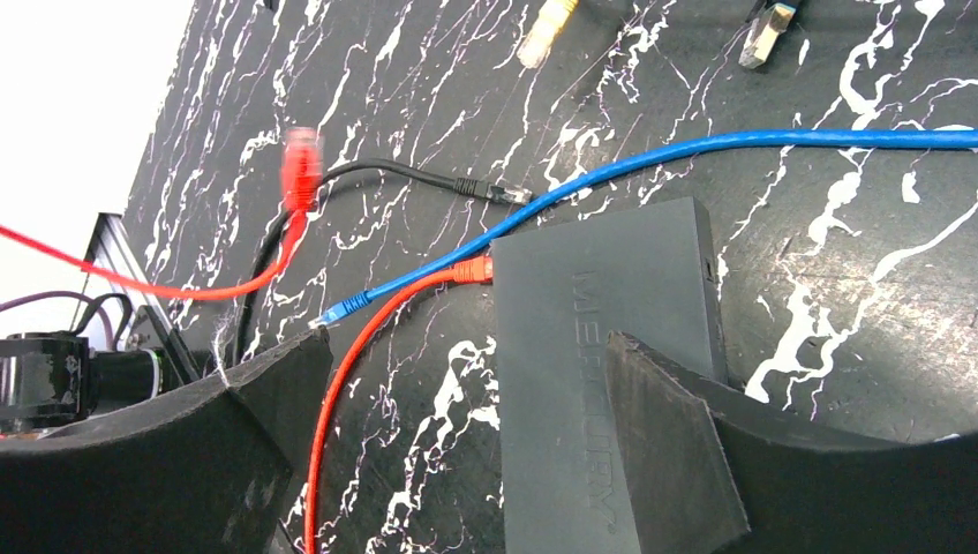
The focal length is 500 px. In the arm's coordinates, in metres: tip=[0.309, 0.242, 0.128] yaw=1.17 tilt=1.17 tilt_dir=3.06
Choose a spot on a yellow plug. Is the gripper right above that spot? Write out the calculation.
Yellow plug: at (548, 31)
Going straight down, the gripper lands at: (588, 352)
Error right in the image ~ -0.007 m
Error up in the image ~ 0.152 m
Image right, in the arm's axes = (cos(yaw), sin(yaw)) = (cos(1.17), sin(1.17)) = (0.390, 0.921)
Image up, in the arm's axes = (-sin(yaw), cos(yaw)) = (-0.921, 0.390)
Move = error right * image right + error up * image up = -0.007 * (0.390, 0.921) + 0.152 * (-0.921, 0.390) = (-0.143, 0.053) m
New position = tip + move = (0.309, 0.242) + (-0.143, 0.053) = (0.166, 0.295) m
Distance to move = sqrt((-0.143)**2 + 0.053**2) = 0.153 m
Lined up (within 0.02 m)? 0.153 >= 0.02, so no
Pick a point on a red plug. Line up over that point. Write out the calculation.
Red plug: at (303, 193)
Going straight down, the gripper lands at: (588, 352)
Error right in the image ~ -0.123 m
Error up in the image ~ 0.083 m
Image right, in the arm's axes = (cos(yaw), sin(yaw)) = (cos(1.17), sin(1.17)) = (0.390, 0.921)
Image up, in the arm's axes = (-sin(yaw), cos(yaw)) = (-0.921, 0.390)
Move = error right * image right + error up * image up = -0.123 * (0.390, 0.921) + 0.083 * (-0.921, 0.390) = (-0.124, -0.081) m
New position = tip + move = (0.309, 0.242) + (-0.124, -0.081) = (0.185, 0.161) m
Distance to move = sqrt((-0.124)**2 + (-0.081)**2) = 0.148 m
Lined up already (within 0.02 m)? 0.148 >= 0.02, so no
